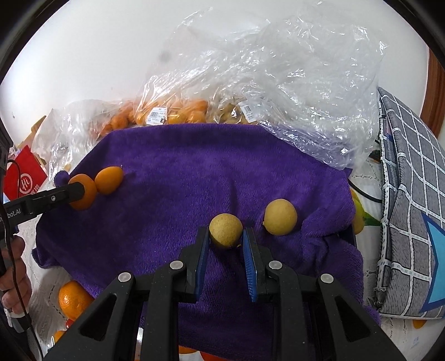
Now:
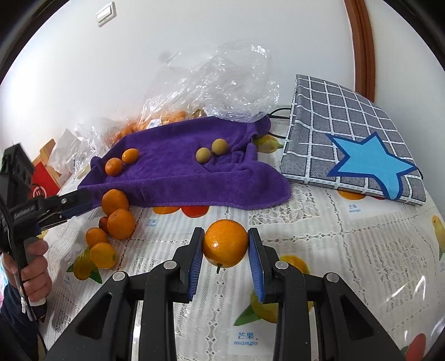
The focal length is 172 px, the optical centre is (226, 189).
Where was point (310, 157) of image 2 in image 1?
[413, 275]
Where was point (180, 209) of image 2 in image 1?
[196, 353]
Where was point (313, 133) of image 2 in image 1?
[412, 210]
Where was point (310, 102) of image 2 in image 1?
[407, 146]
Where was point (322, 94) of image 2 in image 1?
[413, 134]
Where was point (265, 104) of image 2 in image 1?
[358, 133]
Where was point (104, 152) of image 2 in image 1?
[84, 151]
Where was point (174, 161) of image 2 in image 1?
[180, 221]
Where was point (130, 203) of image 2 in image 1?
hidden
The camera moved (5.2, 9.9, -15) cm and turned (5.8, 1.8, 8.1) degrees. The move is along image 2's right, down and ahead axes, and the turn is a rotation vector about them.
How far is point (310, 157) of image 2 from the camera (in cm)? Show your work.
In image 1: (413, 275)
Lens distortion: too large to triangulate
Depth by eye ≈ 20.8 cm
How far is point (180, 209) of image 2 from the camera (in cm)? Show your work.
In image 1: (196, 353)
Lens distortion: too large to triangulate
Depth by eye ≈ 21.3 cm
